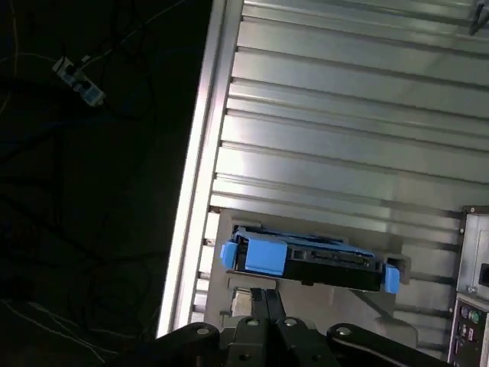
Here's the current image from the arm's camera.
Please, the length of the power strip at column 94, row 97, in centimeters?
24.4 centimeters

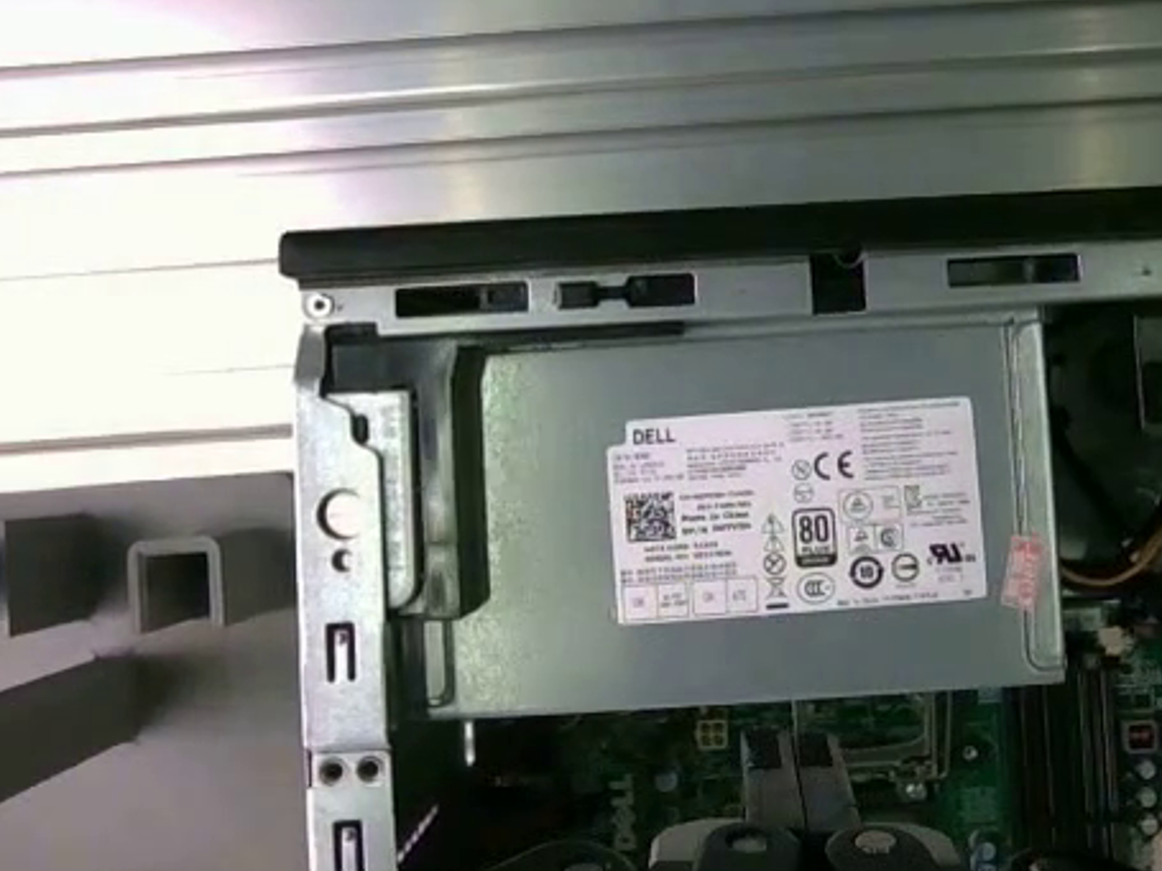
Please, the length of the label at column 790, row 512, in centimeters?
7.8 centimeters

